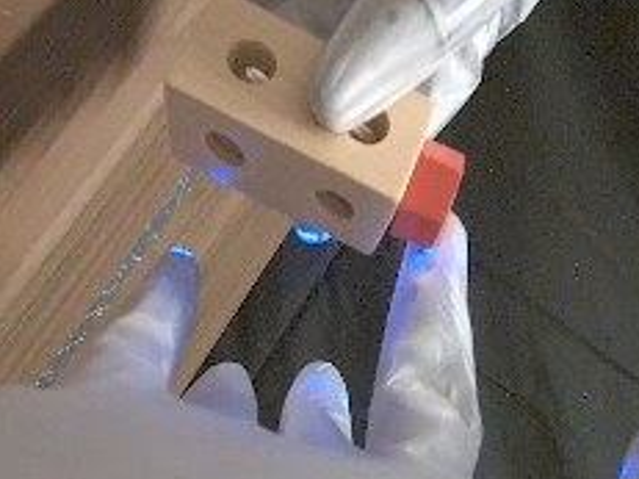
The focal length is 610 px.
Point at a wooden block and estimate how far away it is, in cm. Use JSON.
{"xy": [330, 175], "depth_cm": 13.2}
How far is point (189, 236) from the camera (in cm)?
41.9
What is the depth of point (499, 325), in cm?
65.4
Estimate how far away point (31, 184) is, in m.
0.247
